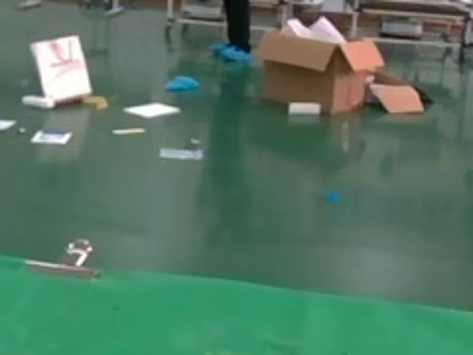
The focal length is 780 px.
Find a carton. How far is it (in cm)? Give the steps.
Location: (304, 70)
Edges: (263, 67), (364, 78)
Size in pixels = √((364 - 263)² + (78 - 67)²) = 102 px
Physical size ≈ 57.3 cm
Depth = focal length · physical size / size in pixels = 780 · 57.3 / 102 = 438.2 cm
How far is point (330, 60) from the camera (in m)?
4.177
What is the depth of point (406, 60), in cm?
524.5
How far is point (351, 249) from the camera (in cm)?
264.4
